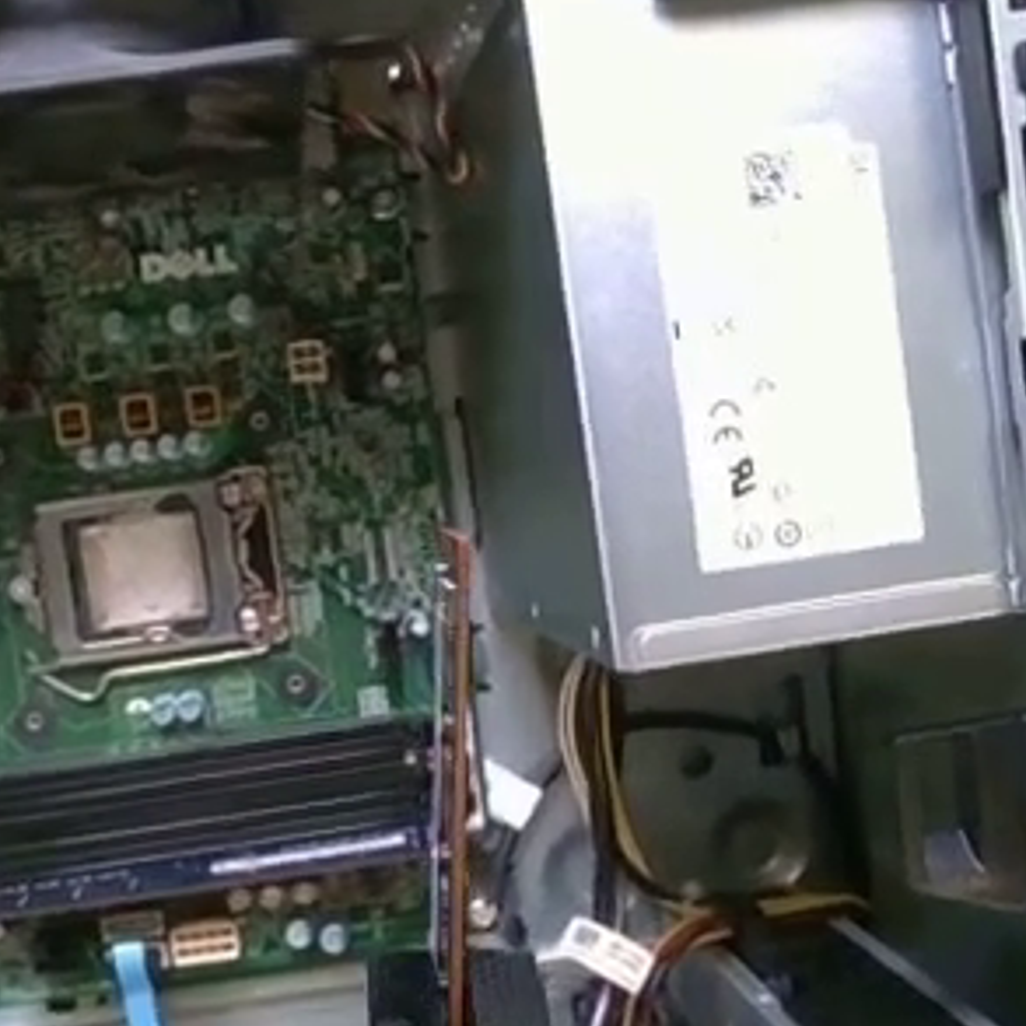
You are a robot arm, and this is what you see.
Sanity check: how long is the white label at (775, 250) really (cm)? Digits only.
7.6
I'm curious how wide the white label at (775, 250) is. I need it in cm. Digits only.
4.3
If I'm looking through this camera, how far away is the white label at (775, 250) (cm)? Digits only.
25.2
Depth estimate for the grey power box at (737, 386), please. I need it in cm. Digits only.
25.3
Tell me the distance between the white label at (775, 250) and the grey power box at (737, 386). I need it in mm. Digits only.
26
